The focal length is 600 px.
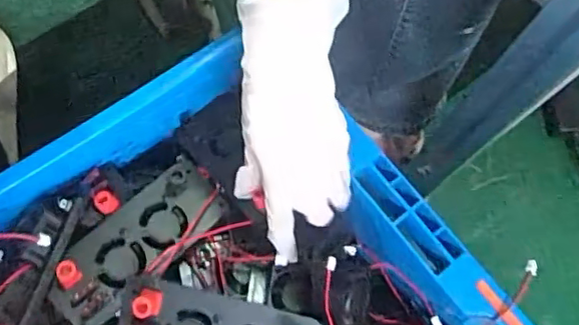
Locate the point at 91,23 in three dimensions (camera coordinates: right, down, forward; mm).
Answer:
(-283, -198, 821)

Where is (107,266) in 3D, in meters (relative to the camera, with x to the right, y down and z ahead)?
(-0.136, 0.077, 0.444)

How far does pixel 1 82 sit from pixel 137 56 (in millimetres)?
186

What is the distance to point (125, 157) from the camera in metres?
0.511

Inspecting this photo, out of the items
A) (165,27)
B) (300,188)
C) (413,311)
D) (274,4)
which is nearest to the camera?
(274,4)

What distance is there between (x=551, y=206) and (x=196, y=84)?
20.10 inches

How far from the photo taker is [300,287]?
1.478 ft

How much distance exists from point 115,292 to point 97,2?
0.533 metres

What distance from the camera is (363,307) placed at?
0.451 m

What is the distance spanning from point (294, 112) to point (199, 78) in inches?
5.57

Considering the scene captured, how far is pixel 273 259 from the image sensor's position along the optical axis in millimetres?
453

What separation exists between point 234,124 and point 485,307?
0.228 metres

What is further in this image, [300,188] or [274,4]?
[300,188]

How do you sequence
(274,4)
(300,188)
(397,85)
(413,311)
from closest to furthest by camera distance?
1. (274,4)
2. (300,188)
3. (413,311)
4. (397,85)

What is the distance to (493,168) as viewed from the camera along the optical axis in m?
0.795

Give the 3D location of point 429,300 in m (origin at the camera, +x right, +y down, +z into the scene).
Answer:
(0.103, 0.102, 0.471)

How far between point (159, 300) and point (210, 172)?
0.116 m

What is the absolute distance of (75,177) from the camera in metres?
0.485

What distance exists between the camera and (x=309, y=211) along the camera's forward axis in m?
0.428

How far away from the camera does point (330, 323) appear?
16.43 inches

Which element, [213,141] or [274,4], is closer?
[274,4]

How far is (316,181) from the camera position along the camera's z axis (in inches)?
16.47
